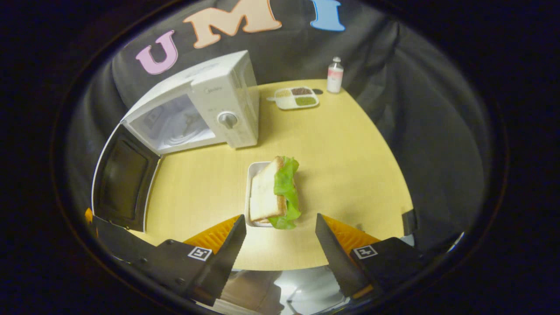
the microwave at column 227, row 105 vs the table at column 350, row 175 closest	the microwave
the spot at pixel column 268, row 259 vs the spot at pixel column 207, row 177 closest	the spot at pixel column 268, row 259
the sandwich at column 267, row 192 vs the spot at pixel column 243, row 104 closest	the sandwich at column 267, row 192
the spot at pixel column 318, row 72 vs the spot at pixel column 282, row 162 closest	the spot at pixel column 282, row 162
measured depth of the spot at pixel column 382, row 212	24.2 cm
